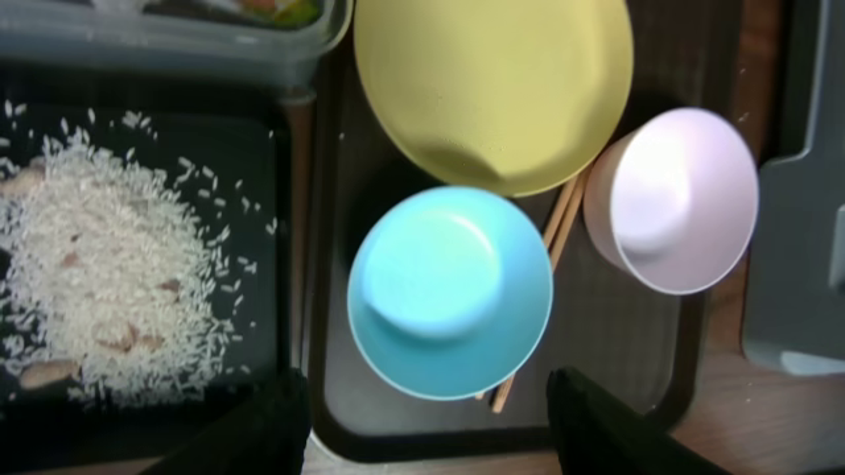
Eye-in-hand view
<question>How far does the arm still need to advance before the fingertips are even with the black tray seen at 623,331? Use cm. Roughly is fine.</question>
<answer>19</answer>
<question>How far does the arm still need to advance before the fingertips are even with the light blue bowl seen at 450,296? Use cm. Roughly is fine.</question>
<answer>17</answer>
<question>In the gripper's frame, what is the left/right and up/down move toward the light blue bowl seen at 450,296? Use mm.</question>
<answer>right by 17; down by 88</answer>
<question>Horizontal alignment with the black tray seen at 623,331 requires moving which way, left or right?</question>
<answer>right</answer>
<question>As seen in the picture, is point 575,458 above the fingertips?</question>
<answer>no</answer>
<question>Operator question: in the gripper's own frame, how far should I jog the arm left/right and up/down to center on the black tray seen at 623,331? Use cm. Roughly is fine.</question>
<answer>right by 15; down by 13</answer>
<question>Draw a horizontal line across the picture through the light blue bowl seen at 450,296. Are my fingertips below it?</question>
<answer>yes</answer>
